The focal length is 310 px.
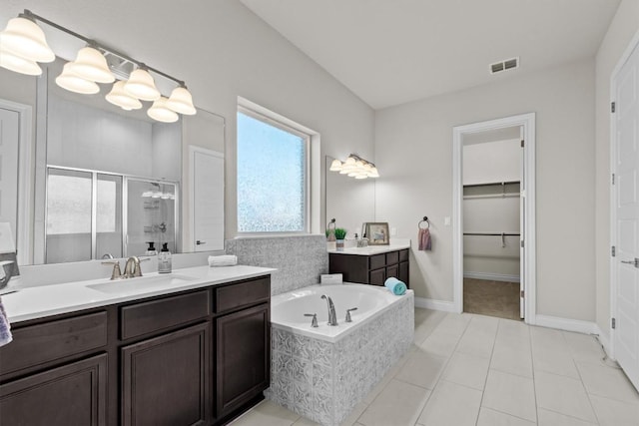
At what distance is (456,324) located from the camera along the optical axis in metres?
3.55

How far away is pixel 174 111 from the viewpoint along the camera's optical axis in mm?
1945

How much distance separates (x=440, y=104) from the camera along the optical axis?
422 centimetres

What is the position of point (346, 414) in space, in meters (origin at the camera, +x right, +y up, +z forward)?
(0.16, -1.20, 1.88)

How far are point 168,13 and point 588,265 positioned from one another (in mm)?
4400

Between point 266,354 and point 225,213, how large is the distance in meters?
1.05

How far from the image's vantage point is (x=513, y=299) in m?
4.61

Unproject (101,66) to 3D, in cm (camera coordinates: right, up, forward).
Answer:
(-110, 74, 158)

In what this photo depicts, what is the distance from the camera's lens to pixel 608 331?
9.09ft

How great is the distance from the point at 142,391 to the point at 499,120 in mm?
4255

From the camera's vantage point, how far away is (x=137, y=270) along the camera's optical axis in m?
1.72

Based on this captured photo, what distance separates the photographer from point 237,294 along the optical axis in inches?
71.1

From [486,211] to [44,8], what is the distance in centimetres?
647

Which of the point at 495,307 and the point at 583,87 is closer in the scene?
the point at 583,87

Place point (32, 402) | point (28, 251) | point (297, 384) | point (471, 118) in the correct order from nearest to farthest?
point (32, 402) → point (28, 251) → point (297, 384) → point (471, 118)

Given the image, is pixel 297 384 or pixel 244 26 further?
pixel 244 26

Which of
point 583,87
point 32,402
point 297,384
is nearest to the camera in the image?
point 32,402

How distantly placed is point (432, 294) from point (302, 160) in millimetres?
2519

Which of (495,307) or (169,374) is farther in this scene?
(495,307)

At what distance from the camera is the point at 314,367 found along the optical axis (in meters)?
1.86

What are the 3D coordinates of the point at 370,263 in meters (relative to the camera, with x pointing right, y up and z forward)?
(0.55, -0.54, 3.35)

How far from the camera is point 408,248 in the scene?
4.38 metres

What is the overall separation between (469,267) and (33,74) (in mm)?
6683
